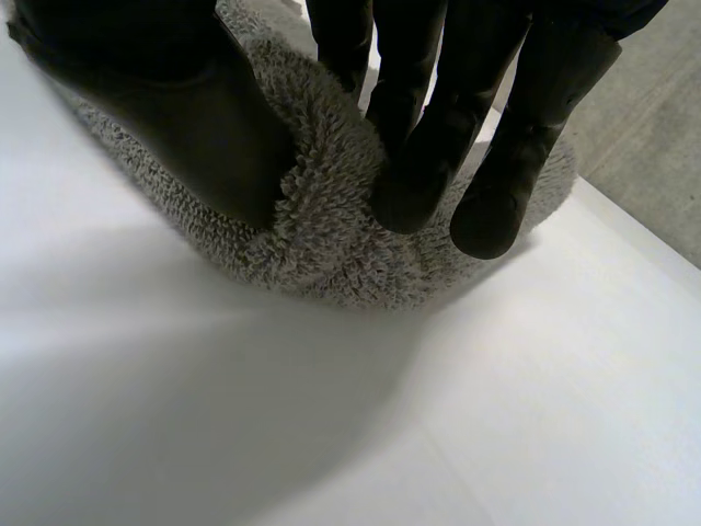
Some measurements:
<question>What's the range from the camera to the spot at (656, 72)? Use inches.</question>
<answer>It's 20.2 in away.</answer>
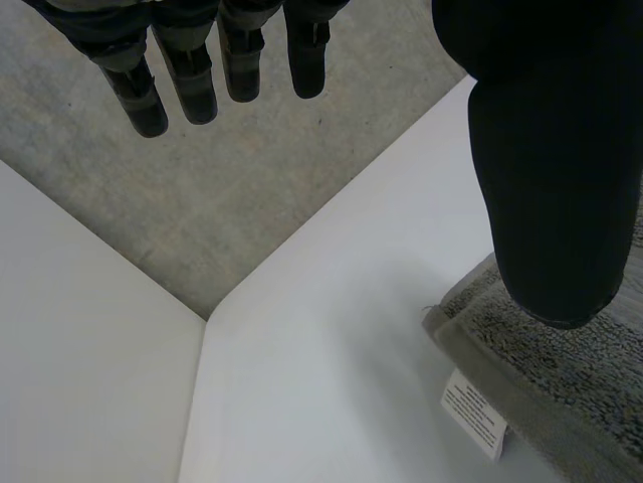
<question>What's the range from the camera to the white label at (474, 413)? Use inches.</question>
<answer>It's 7.8 in away.</answer>
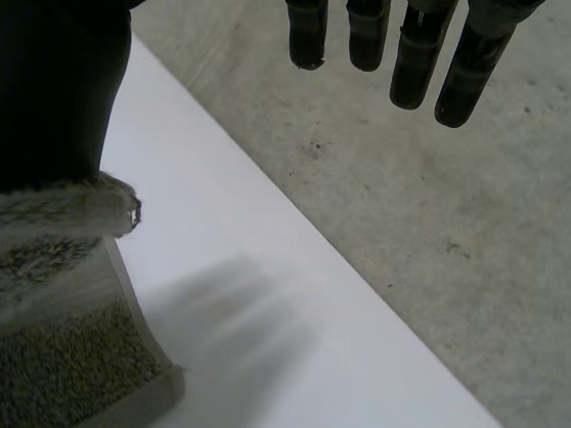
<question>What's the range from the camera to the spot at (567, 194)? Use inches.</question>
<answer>It's 15.9 in away.</answer>
